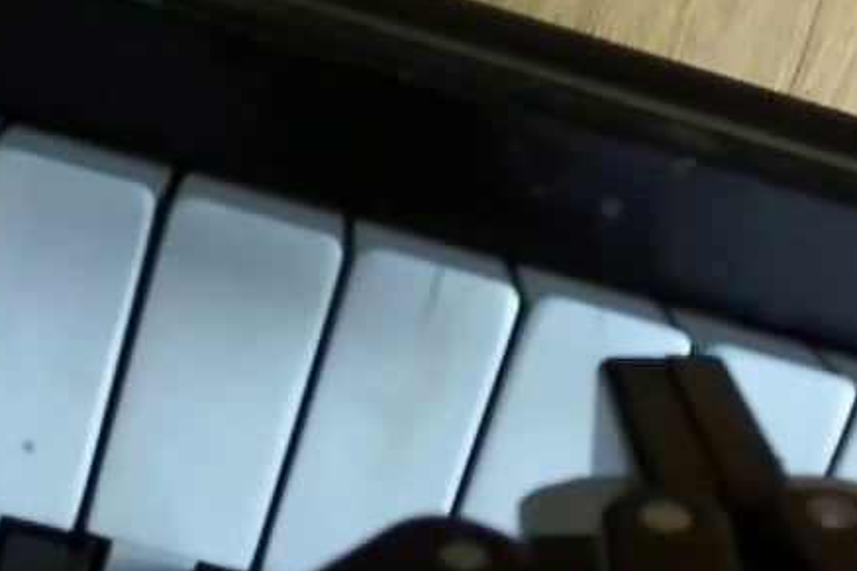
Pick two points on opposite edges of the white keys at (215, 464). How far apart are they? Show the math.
Physical size ~ 2.2 cm
Edge pixels: (111, 437), (276, 481)
Size in pixels = sqrt((276 - 111)**2 + (481 - 437)**2) = 171 px
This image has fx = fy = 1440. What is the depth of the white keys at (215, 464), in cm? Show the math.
Distance = focal length * physical size / size in pixels = 1440 * 2.2 / 171 = 18.5 cm
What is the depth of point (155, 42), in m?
0.189
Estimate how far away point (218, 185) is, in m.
0.191
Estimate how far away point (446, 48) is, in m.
0.199
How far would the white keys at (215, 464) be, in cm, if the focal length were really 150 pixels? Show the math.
Distance = focal length * physical size / size in pixels = 150 * 2.2 / 171 = 1.9 cm
